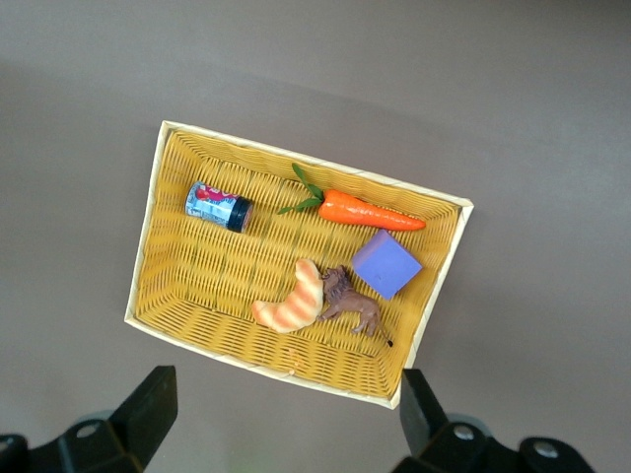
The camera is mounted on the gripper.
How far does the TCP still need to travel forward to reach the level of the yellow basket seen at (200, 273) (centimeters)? 39.2cm
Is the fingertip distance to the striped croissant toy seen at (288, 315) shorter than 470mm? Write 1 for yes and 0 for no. 1
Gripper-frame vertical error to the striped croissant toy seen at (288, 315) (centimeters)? Down: 8.7cm
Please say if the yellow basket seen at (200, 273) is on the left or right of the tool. Left
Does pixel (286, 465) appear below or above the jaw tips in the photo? Below
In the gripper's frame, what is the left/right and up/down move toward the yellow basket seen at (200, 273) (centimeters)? Left: 15.7cm, down: 3.7cm
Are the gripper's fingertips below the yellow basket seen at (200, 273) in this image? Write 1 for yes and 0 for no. 1
